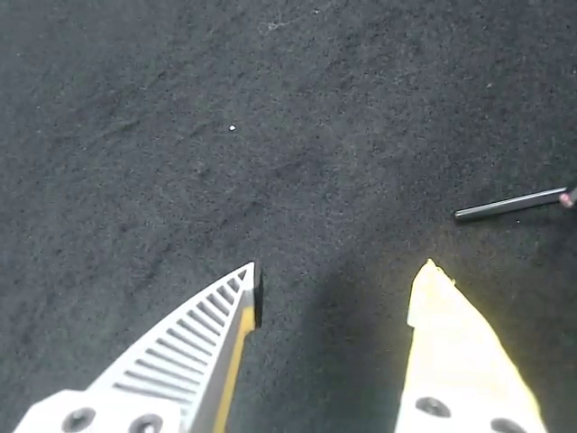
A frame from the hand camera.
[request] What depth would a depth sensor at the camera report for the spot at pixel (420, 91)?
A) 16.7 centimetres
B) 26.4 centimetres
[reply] A
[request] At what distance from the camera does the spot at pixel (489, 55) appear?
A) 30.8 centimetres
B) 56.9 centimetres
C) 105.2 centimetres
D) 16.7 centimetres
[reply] D
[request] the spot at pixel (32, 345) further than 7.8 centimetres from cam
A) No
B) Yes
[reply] B
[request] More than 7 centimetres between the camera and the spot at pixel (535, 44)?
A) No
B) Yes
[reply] B
